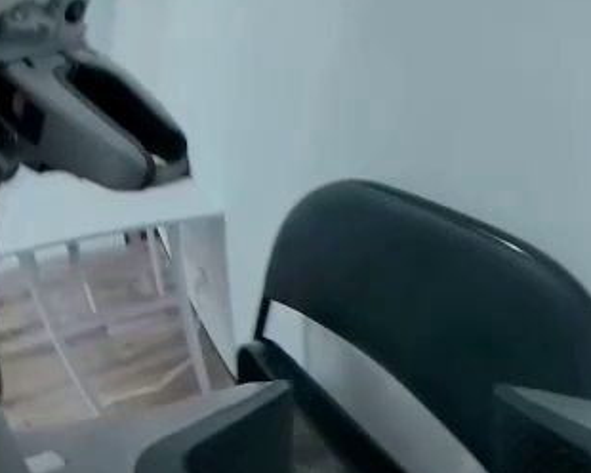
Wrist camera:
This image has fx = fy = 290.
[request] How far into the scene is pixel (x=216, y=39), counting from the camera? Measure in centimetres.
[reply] 69.0
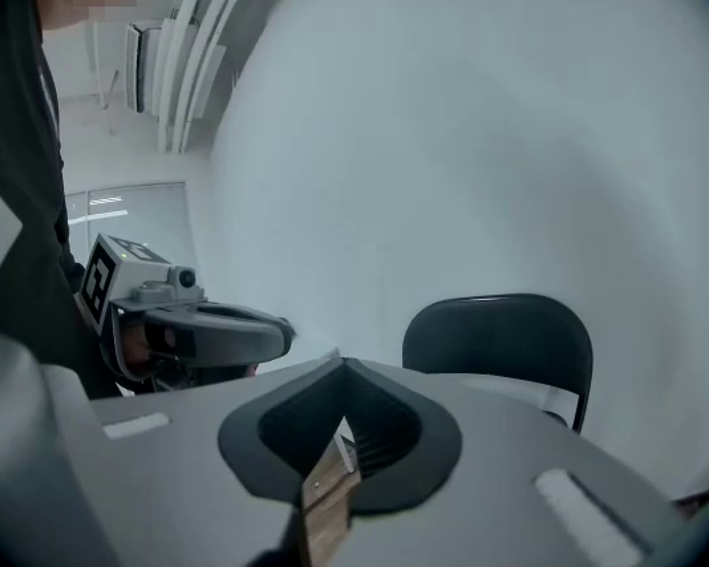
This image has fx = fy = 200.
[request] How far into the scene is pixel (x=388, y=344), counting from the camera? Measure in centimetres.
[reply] 66.8
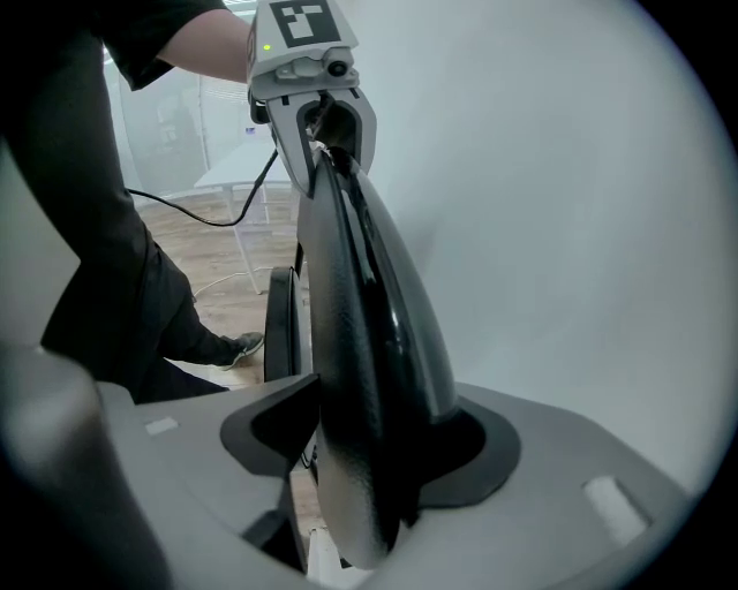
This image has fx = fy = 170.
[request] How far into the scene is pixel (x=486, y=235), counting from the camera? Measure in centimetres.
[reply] 16.6
